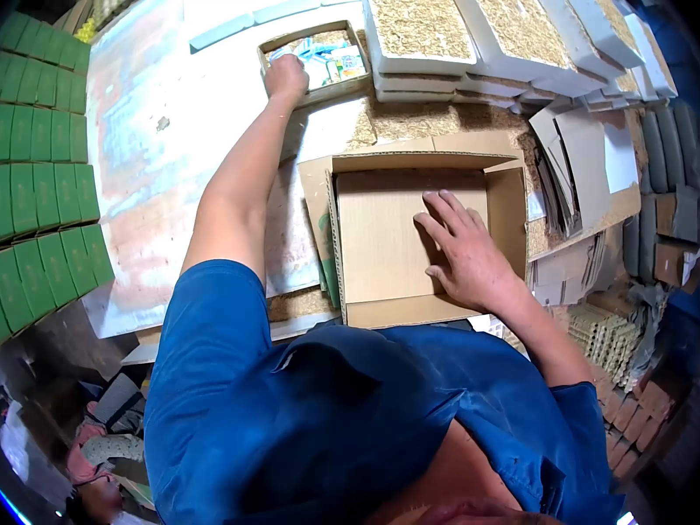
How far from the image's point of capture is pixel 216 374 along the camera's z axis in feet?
0.512

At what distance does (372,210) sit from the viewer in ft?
1.232

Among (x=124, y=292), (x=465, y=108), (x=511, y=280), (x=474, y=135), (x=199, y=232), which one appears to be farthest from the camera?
(x=124, y=292)

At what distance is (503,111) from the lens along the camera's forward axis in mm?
534

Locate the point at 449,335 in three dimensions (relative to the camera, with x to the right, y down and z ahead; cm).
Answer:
(11.8, 8.5, 29.3)

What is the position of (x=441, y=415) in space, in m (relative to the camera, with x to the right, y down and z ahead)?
(0.067, 0.111, 0.165)

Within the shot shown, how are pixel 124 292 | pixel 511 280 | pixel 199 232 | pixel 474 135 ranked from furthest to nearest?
pixel 124 292, pixel 474 135, pixel 511 280, pixel 199 232

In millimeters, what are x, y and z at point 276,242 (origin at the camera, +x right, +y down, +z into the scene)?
(-173, -47, 618)

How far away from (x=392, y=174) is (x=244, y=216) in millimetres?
218

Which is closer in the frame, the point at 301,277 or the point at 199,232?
the point at 199,232

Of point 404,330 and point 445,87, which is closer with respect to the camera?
point 404,330

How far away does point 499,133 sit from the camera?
43.7 centimetres

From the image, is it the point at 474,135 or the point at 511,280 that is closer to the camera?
the point at 511,280

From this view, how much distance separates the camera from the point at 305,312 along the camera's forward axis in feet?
2.553

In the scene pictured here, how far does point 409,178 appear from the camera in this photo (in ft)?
1.242

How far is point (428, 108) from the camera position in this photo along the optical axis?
1.816 ft

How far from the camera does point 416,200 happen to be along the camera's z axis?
1.257ft

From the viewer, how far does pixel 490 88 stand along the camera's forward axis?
18.05 inches

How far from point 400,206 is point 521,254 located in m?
0.190

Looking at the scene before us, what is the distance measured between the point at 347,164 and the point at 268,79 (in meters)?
0.252

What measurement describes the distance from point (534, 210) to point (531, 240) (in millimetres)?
99

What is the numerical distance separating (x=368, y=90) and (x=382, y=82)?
11.1 cm

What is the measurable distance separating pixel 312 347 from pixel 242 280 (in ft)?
0.260
